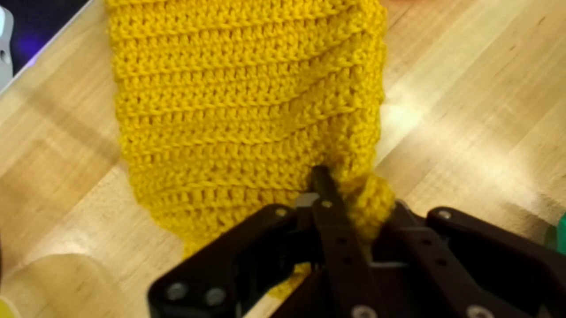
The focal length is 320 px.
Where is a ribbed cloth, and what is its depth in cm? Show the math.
Location: (238, 97)
Endpoints: (119, 129), (379, 117)
Span in the image = √((379 − 119)² + (129 − 117)²) = 260 px
True span ≈ 14.8 cm
Depth = focal length × true span ÷ span in the image = 320 × 14.8 ÷ 260 = 18.2 cm
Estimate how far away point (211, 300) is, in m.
0.085
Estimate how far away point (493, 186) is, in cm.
19.8
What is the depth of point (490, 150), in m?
0.200
